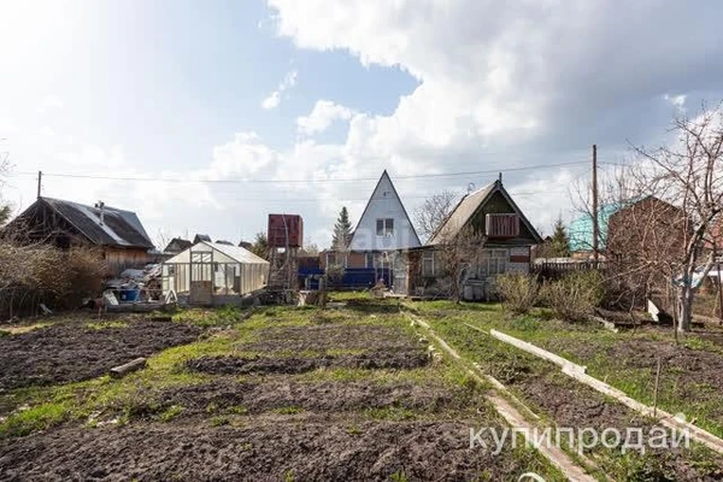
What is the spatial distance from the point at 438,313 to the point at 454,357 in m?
8.56

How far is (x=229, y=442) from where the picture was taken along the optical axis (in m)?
4.65

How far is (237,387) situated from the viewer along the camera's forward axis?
6895 millimetres

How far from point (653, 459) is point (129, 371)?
7911mm

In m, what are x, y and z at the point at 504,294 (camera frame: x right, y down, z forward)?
(5.10, 1.92, 17.12)

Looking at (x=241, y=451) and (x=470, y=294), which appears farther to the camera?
(x=470, y=294)

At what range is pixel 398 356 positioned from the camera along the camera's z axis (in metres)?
9.20

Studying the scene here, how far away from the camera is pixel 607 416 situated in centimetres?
525

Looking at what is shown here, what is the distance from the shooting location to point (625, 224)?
13.8 metres

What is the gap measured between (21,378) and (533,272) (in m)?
22.4

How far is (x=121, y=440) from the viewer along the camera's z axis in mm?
4785

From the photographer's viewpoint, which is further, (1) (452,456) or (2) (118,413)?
(2) (118,413)

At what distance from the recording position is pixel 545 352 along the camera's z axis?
855 cm

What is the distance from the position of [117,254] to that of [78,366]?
27647mm

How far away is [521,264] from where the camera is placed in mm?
25703

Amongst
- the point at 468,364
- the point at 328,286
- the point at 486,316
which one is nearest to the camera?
the point at 468,364

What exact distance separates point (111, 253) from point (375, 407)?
31.6m

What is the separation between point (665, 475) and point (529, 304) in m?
13.0

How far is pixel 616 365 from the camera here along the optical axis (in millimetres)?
7848

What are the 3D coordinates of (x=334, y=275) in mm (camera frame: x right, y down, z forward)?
(-1812, 2295, 32031)

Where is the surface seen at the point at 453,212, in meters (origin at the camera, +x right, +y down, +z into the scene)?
(5.95, -1.83, 30.95)

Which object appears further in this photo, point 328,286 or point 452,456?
point 328,286

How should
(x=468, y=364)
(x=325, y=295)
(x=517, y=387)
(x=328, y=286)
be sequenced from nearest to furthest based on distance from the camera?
(x=517, y=387) < (x=468, y=364) < (x=325, y=295) < (x=328, y=286)
